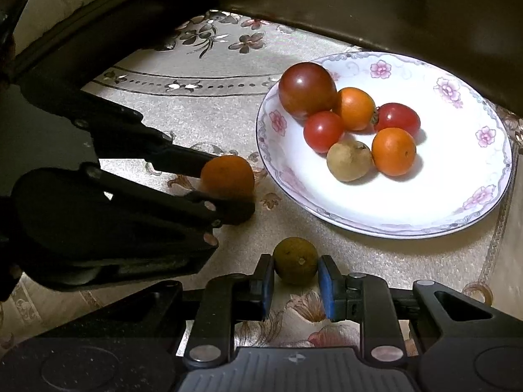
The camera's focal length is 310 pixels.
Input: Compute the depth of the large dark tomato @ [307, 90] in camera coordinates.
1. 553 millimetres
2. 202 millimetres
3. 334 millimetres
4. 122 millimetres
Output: 2.
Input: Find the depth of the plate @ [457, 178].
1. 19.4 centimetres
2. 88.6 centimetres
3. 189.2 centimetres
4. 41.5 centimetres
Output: 1.
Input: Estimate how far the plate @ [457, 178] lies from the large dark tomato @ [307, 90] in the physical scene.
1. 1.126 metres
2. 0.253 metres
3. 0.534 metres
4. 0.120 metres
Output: 4.
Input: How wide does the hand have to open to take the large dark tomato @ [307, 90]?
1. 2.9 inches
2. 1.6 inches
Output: 2.
